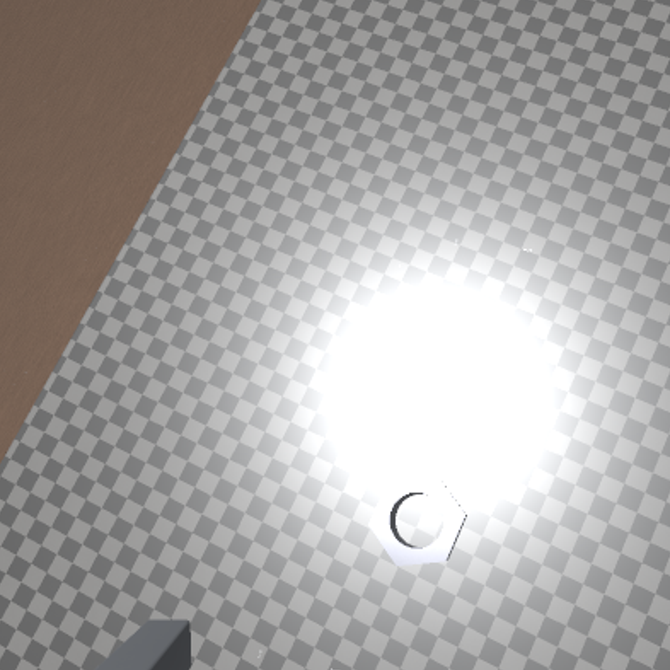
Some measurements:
How much lateral travel brings the tool tip in line with the nut at (389,527), in meters? Count right as positive.
-0.015
Distance and direction, both horizontal and vertical, from the gripper's aim to the surface at (558,381), in meters? Use signs: + is right and down.
[0.053, -0.044]
How far apart are the fingertips and the surface at (427,554), in meters?
0.114
Checking: how far is the nut at (389,527) from my camera right now, in meters?
0.259
